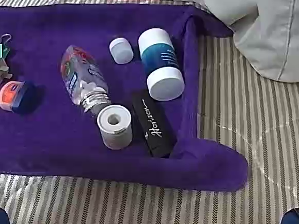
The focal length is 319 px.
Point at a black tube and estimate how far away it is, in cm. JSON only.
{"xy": [155, 122], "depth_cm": 29.5}
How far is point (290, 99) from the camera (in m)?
0.327
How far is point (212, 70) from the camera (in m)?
0.353
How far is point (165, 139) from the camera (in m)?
0.285
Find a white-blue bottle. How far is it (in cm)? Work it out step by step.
Pixel: (161, 63)
Edge pixels: (143, 68), (177, 61)
Apparent size = √((177 − 143)² + (68 − 61)²) = 35 px
Real size ≈ 3.4 cm
Distance = focal length × real size ÷ apparent size = 319 × 3.4 ÷ 35 = 31.0 cm
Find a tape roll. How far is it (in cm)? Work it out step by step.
Pixel: (114, 125)
Edge pixels: (98, 127), (131, 127)
Apparent size = 131 − 98 = 33 px
Real size ≈ 2.8 cm
Distance = focal length × real size ÷ apparent size = 319 × 2.8 ÷ 33 = 27.1 cm
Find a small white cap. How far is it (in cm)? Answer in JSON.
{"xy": [121, 51], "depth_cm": 34.3}
